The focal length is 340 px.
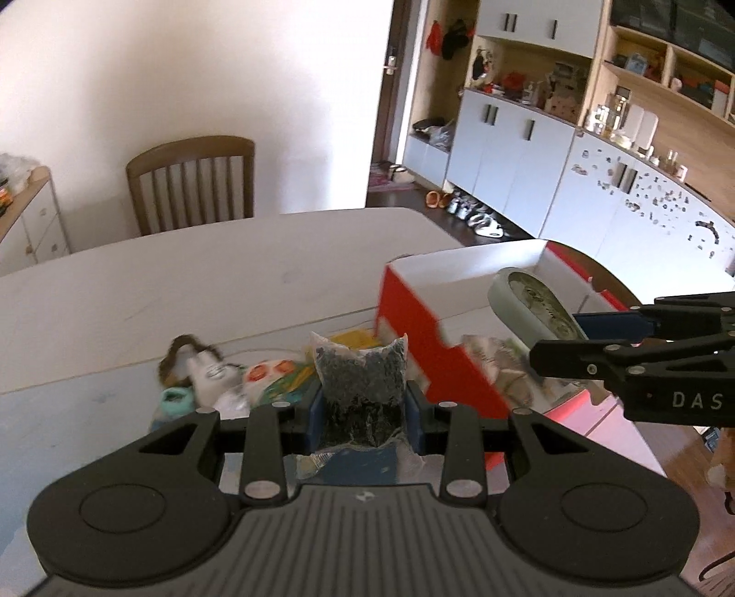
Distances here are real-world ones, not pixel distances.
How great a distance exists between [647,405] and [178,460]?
0.150 metres

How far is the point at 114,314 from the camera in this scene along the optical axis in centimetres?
37.6

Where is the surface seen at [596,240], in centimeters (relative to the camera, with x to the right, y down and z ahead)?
(131.4, -37.4, 161.4)

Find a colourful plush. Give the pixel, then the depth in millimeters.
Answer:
(276, 377), 303 millimeters

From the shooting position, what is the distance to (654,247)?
1.293 m

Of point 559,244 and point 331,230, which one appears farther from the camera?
point 559,244

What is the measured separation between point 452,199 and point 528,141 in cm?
83.0

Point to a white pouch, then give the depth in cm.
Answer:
(212, 372), 30.9 cm

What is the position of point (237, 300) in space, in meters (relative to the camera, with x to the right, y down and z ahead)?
(-0.168, -0.008, 0.433)

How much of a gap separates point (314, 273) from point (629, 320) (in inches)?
16.30

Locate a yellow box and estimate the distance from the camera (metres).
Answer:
(356, 338), 0.368 metres

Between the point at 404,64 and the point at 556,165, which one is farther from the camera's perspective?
the point at 404,64

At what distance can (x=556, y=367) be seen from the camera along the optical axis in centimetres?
14.9

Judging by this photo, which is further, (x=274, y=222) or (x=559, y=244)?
(x=559, y=244)

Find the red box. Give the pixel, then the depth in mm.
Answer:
(427,349), 310 mm

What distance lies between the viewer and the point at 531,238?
6.817ft

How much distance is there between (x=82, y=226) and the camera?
915 mm

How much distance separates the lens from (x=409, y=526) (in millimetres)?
49

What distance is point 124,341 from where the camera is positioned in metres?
0.348

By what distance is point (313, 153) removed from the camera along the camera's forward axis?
1.242 metres

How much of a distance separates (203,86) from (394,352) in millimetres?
1167

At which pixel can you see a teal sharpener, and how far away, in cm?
(177,397), 29.5 cm
